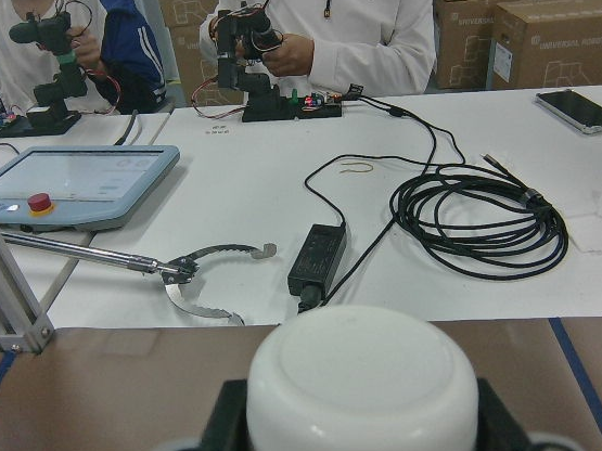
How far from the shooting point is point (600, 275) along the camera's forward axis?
573 mm

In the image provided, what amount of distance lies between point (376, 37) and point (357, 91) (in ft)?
0.57

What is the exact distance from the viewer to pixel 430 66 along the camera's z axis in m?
1.27

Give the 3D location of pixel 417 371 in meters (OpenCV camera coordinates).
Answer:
(0.027, 0.034, 0.118)

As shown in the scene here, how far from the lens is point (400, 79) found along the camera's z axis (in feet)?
3.96

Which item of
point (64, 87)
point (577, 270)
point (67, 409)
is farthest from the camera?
point (64, 87)

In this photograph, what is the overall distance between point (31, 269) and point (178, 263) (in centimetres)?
20.6

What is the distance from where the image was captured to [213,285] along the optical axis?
2.031 feet

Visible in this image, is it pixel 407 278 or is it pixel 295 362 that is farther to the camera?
pixel 407 278

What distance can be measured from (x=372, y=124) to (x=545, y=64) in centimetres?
176.2

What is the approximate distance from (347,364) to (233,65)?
93.1 cm

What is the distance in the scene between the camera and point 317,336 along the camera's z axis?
13.2cm

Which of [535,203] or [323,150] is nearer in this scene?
[535,203]

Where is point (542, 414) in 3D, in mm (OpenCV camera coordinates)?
(177, 138, 364)

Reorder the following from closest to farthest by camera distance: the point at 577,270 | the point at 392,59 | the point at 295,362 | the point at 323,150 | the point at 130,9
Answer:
the point at 295,362, the point at 577,270, the point at 323,150, the point at 392,59, the point at 130,9

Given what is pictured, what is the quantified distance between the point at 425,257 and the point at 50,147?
2.220ft

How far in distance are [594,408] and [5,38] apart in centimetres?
145.3

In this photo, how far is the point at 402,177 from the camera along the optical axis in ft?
2.56

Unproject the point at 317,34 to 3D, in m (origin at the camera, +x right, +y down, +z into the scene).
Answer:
(0.039, -0.463, 1.216)

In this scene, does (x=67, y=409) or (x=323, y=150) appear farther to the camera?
(x=323, y=150)

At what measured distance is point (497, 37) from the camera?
97.68 inches

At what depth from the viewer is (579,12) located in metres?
2.23

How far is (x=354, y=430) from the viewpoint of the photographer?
0.10 m
